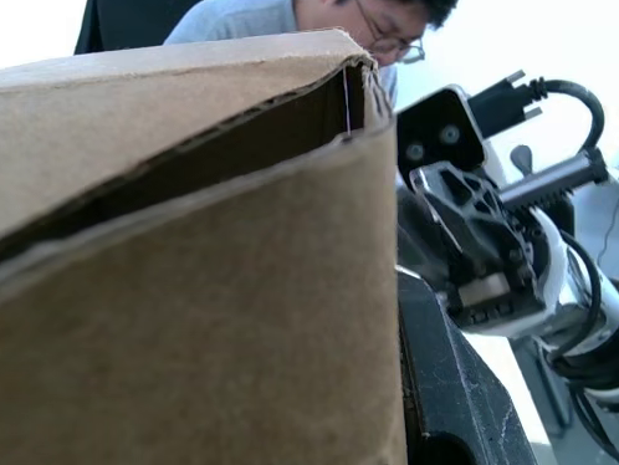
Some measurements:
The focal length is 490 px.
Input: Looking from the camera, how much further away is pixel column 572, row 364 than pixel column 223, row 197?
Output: 271 mm
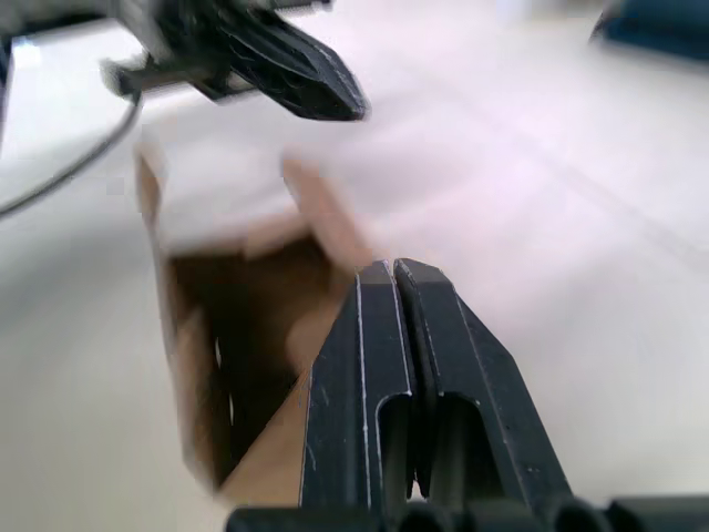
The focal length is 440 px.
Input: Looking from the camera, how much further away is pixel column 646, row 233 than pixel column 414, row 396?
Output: 202 mm
